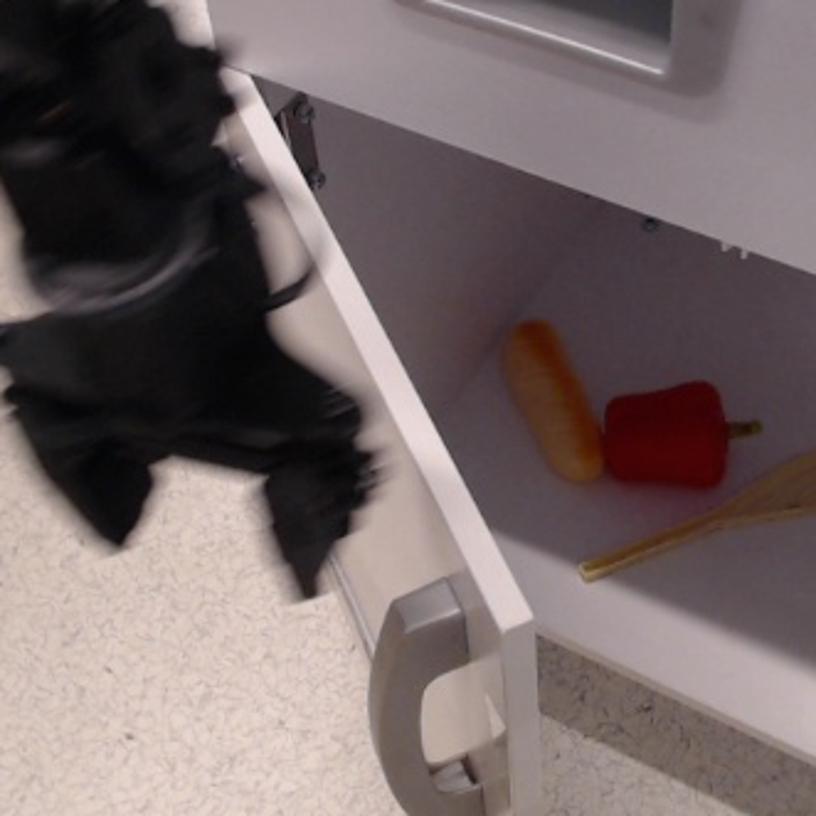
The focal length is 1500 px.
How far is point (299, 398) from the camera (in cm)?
34.7
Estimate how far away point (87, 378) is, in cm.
35.8
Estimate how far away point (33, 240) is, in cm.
31.4
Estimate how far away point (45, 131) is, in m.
0.296
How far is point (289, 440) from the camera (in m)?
0.353
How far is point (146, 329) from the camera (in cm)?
32.7
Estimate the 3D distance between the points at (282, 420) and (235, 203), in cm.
5.2
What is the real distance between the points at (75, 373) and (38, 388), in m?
0.019
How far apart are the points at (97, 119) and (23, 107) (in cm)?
1.7
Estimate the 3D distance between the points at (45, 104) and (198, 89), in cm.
3.1
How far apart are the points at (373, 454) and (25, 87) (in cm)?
11.7
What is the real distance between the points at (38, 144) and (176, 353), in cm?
6.1
